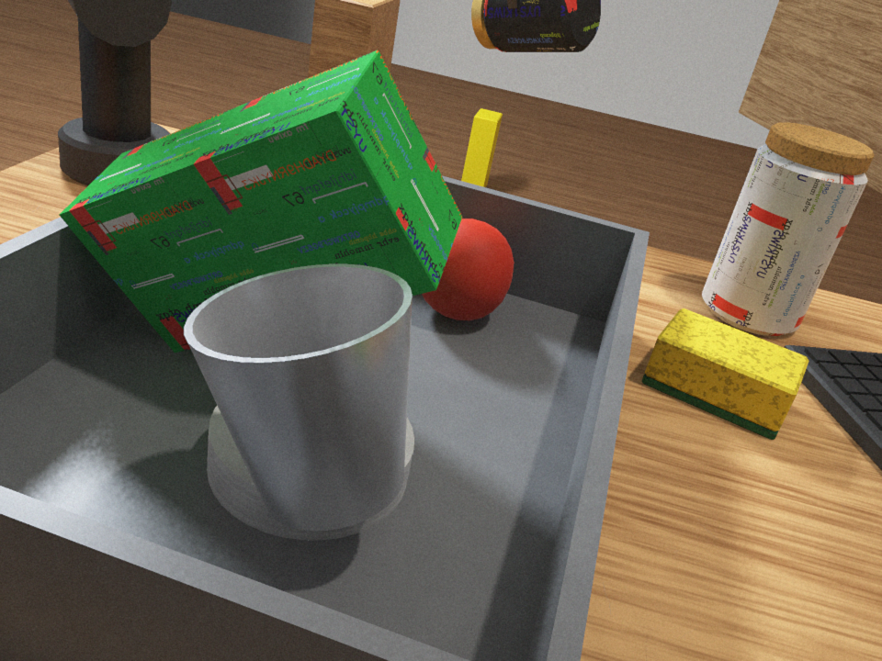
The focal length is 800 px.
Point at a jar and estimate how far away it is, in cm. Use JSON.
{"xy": [785, 228], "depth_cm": 57.3}
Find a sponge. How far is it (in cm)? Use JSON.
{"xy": [726, 372], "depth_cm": 49.1}
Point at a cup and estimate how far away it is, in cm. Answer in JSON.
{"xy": [316, 403], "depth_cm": 27.4}
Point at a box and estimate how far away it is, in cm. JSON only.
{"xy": [271, 196], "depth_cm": 36.5}
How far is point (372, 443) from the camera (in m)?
0.30
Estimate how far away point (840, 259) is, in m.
3.32
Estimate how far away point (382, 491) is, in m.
0.31
